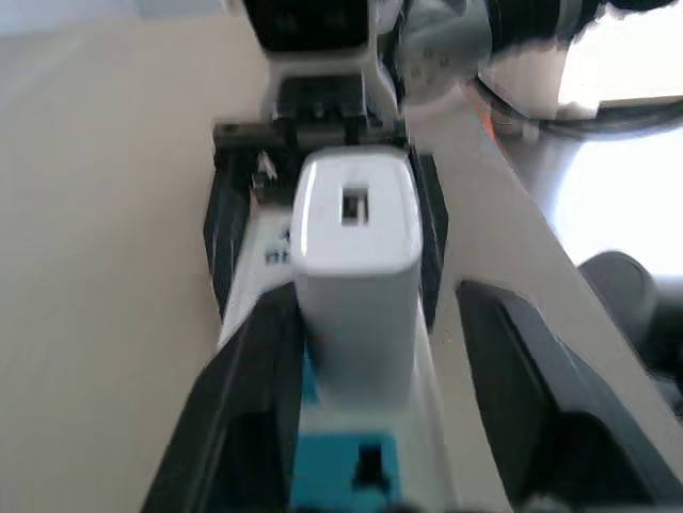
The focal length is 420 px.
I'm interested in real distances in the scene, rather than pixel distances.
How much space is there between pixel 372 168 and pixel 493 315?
0.138ft

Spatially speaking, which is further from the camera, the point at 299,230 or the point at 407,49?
the point at 407,49

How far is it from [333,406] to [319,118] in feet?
0.363

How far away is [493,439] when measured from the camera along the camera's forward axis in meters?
0.083

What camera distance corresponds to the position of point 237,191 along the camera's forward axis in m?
0.170

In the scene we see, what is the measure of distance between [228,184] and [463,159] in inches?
5.76

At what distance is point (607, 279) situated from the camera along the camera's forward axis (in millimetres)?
322

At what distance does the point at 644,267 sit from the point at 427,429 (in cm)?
29.7

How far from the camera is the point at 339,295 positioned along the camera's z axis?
0.082 m

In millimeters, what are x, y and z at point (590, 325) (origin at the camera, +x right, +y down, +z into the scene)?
(94, 26, 157)

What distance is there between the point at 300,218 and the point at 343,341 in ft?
0.089

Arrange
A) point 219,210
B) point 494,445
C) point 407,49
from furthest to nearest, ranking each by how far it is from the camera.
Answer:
point 407,49
point 219,210
point 494,445

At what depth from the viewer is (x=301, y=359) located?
0.297 ft

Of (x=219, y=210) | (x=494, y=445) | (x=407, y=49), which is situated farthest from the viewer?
(x=407, y=49)

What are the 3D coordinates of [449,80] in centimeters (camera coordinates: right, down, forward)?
(6.7, -10.8, 25.6)

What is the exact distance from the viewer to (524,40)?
0.811ft

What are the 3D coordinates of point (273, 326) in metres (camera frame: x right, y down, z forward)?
(-0.013, 0.013, 0.082)

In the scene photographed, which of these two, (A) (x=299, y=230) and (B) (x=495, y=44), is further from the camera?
(B) (x=495, y=44)

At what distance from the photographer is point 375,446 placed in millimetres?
94

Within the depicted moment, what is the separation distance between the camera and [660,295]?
29.4 cm

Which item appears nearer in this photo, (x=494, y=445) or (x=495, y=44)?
(x=494, y=445)

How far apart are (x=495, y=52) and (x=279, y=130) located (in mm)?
161

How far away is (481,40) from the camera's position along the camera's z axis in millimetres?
240
